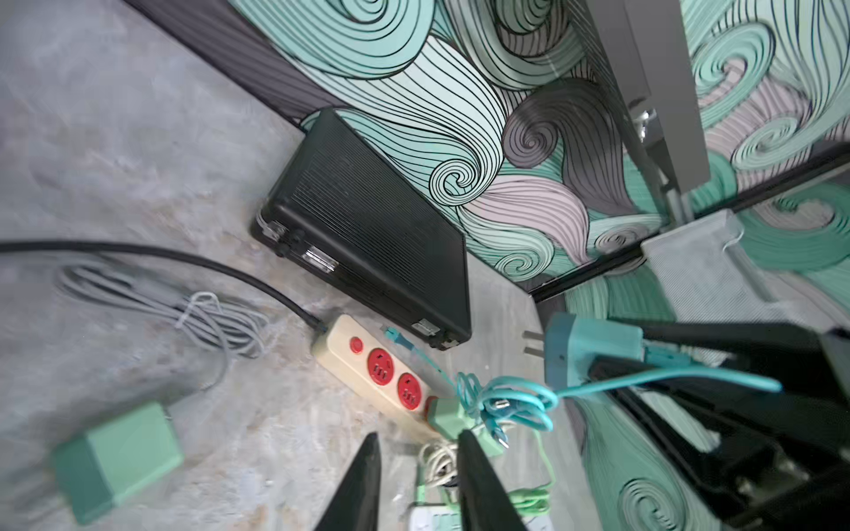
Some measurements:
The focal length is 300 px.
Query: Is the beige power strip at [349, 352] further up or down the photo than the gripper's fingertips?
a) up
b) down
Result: a
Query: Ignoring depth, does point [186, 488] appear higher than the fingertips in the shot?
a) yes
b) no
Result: b
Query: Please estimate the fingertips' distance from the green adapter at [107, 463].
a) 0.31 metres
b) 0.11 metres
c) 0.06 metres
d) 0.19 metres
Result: d
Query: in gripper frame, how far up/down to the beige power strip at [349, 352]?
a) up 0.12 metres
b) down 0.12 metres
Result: b
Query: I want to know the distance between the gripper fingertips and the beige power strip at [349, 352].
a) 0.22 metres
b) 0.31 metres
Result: a
